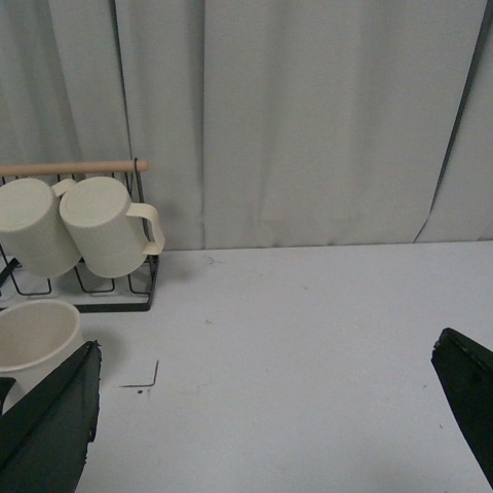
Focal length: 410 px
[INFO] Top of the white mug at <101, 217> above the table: 17 cm
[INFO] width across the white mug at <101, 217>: 8 cm
